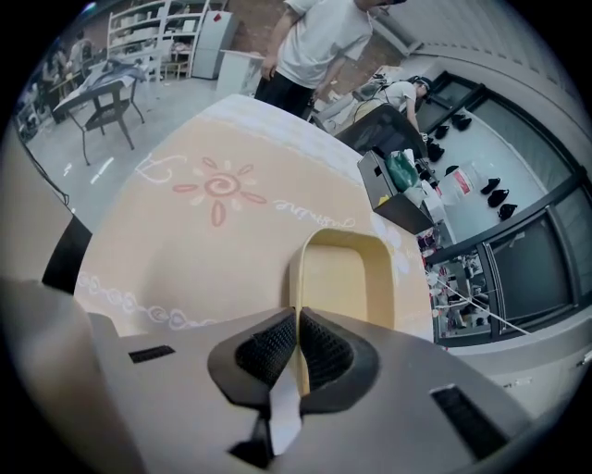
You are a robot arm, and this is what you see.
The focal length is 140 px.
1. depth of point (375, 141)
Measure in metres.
About 0.662 metres from the camera.
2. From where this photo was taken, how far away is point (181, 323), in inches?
It's 4.0 inches away.
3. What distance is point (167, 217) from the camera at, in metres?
Somewhere near 0.130 metres.
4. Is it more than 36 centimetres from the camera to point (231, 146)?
no
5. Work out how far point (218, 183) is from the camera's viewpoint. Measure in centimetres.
17.6 centimetres or so.
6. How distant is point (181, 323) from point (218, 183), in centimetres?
Straight line: 17.8 centimetres.
